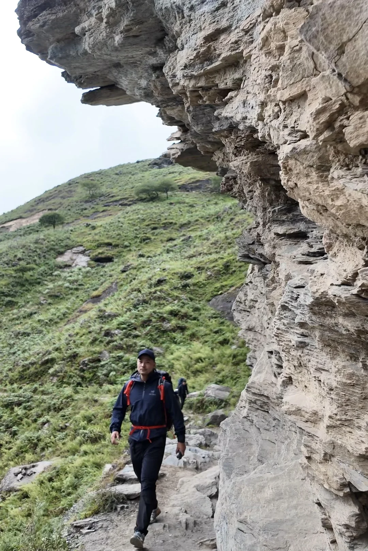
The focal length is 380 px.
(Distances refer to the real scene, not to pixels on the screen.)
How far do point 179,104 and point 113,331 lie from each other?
12353 millimetres

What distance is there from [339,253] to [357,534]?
332 cm

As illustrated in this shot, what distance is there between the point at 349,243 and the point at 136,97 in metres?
13.1

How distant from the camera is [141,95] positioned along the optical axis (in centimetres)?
1396

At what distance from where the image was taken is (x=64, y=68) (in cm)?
1379

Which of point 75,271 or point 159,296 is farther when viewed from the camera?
point 75,271

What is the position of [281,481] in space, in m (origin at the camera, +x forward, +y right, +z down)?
(6.42, 1.63, 3.45)

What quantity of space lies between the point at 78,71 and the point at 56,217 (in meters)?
47.8

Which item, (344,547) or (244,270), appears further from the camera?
(244,270)

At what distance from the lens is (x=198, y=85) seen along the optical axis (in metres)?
9.07

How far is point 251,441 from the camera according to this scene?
27.6 ft

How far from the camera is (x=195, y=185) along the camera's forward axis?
67000 millimetres

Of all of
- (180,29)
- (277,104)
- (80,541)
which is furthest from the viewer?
(180,29)

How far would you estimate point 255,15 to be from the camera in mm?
6863

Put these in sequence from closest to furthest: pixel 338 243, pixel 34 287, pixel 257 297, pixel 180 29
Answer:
pixel 338 243 → pixel 180 29 → pixel 257 297 → pixel 34 287

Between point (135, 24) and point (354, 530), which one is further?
point (135, 24)

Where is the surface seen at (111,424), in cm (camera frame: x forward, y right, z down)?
(700, -131, 272)

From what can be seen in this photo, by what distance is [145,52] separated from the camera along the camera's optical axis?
11398mm

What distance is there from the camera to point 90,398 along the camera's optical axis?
15750mm

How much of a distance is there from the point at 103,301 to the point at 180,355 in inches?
413

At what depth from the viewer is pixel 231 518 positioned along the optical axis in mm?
6004

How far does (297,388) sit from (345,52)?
14.6 ft

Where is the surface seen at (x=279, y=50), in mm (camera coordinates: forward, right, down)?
(5016, 1253, -2949)
